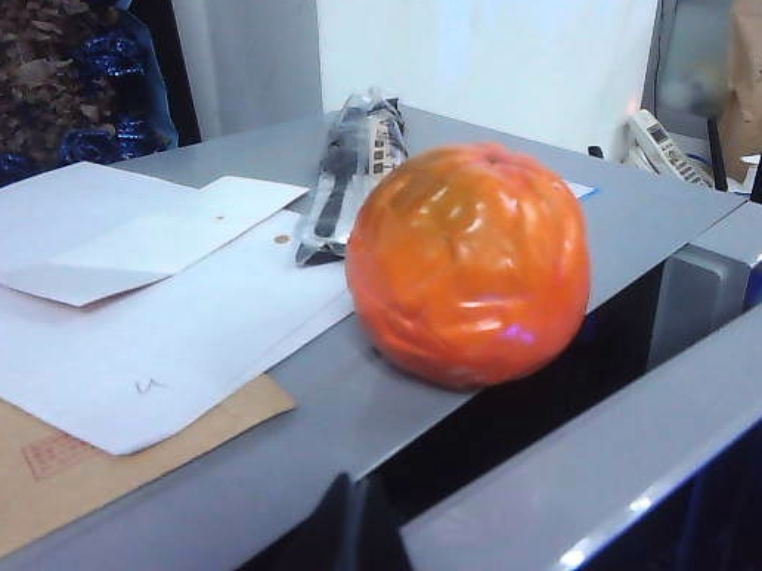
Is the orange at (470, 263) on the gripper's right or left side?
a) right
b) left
a) right
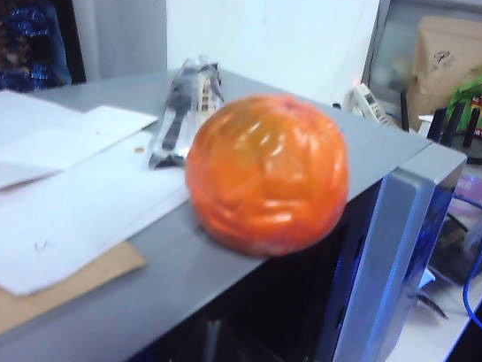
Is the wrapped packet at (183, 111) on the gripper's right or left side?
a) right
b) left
b) left
